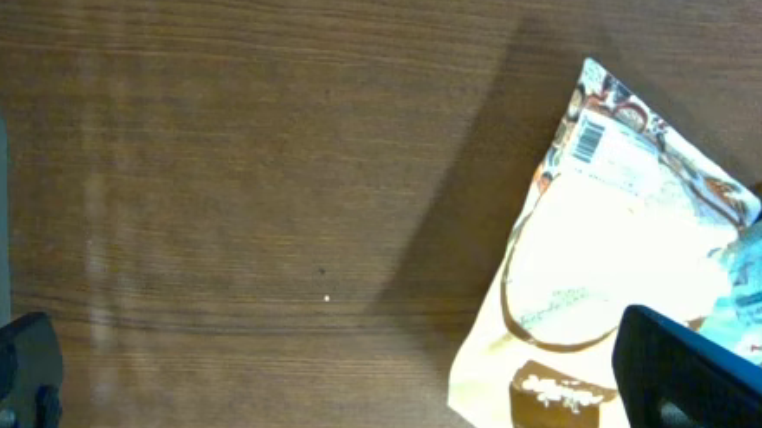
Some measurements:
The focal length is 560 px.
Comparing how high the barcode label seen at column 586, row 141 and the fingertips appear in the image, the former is higher.
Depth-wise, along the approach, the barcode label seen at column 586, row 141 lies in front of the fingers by 21.7cm.
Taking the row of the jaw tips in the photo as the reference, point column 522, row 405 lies below it.
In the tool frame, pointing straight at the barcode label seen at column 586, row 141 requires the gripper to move down.
